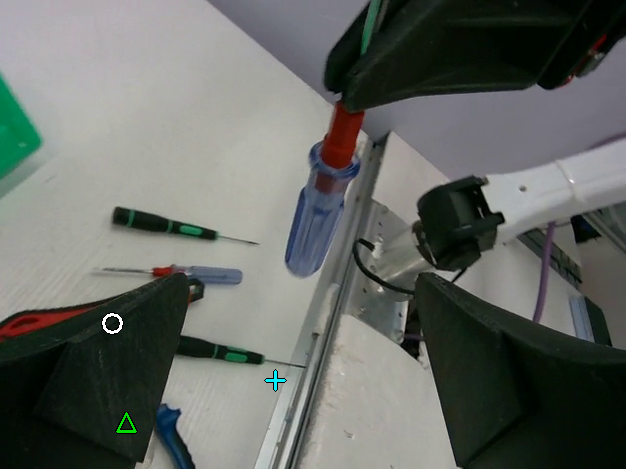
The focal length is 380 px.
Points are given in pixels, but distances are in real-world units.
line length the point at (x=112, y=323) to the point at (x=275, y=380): 28.4 cm
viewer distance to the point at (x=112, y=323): 9.7 cm
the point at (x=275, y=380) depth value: 35.8 cm
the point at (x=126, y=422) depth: 10.4 cm
